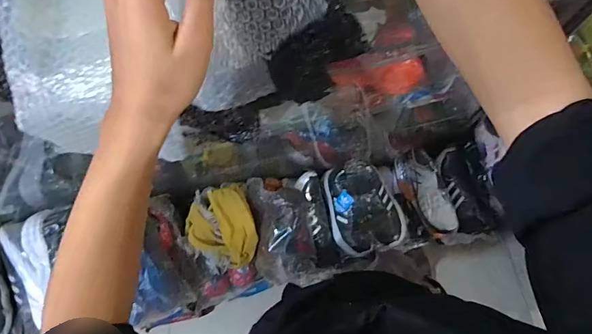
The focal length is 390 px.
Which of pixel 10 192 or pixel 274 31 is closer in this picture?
pixel 274 31

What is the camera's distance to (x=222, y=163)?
3.413 ft

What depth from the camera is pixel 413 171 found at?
1.128 m

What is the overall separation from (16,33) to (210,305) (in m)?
0.884

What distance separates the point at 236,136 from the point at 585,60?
1144 mm

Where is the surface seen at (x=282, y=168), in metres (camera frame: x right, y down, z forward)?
(-0.039, 0.004, 1.121)

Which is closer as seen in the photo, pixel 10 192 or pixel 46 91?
pixel 46 91

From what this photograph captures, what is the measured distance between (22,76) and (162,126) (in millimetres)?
221

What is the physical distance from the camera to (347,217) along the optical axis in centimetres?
110.0

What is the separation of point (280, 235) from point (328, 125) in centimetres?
34.1

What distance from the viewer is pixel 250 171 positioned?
1086mm

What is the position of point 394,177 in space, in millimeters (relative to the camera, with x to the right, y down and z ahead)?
(312, 35, 1231)

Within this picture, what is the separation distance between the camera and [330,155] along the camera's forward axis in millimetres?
1188

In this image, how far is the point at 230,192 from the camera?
1007 millimetres

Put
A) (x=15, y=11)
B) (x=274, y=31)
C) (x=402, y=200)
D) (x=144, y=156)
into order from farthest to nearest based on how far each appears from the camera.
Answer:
1. (x=402, y=200)
2. (x=15, y=11)
3. (x=274, y=31)
4. (x=144, y=156)

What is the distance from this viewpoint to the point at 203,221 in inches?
39.42

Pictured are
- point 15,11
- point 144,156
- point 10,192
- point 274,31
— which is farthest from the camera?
point 10,192

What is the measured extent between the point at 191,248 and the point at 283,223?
9.52 inches

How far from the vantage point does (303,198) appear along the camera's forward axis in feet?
3.503

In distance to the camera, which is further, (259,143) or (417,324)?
(259,143)

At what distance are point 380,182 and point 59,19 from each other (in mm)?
899

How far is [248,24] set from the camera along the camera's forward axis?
307 mm

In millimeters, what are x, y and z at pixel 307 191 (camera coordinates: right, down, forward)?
(34, 71, 1128)
